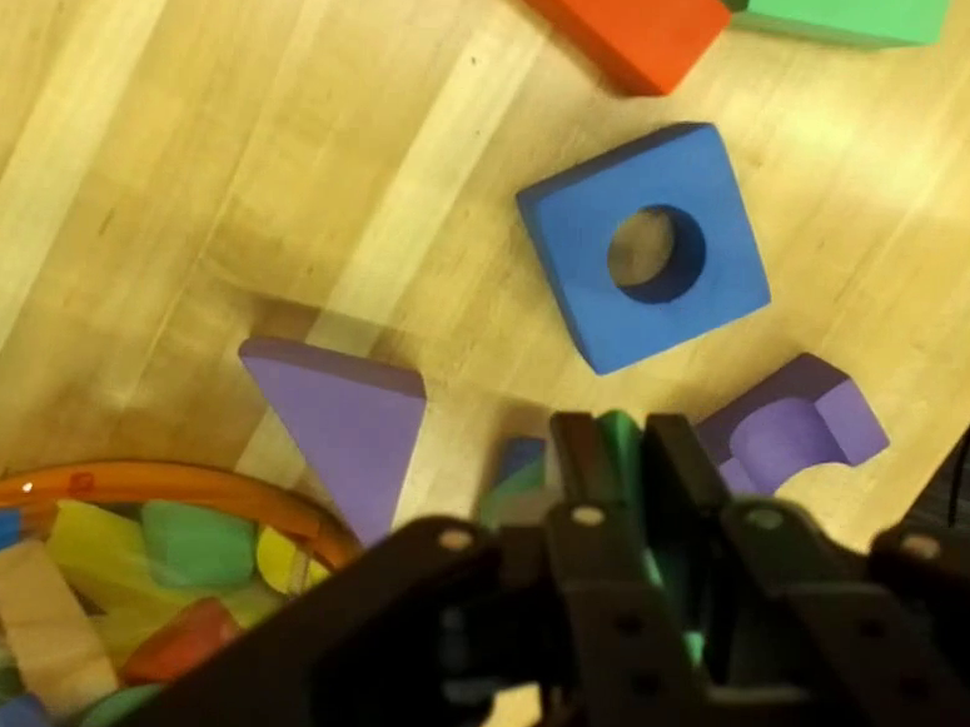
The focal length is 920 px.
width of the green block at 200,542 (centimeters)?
4.1
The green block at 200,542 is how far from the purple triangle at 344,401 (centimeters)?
7.8
